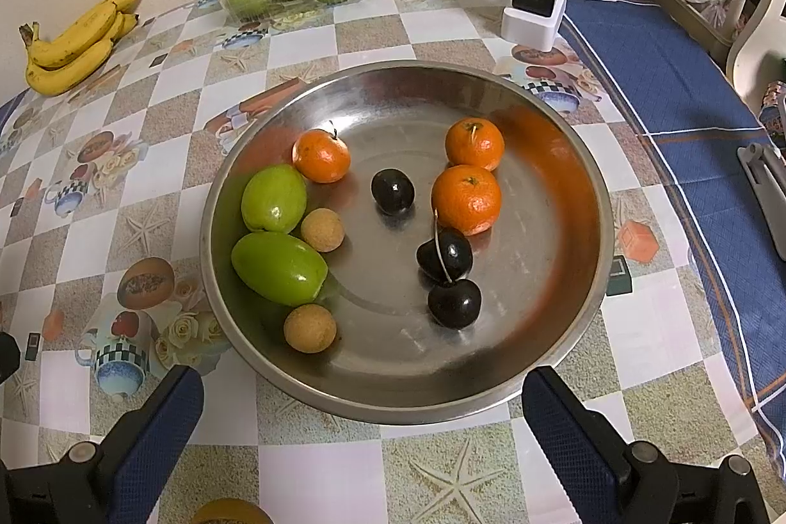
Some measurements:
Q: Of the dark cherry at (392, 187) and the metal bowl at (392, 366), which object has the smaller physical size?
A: The dark cherry
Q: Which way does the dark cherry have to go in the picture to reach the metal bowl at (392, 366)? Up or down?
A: Down
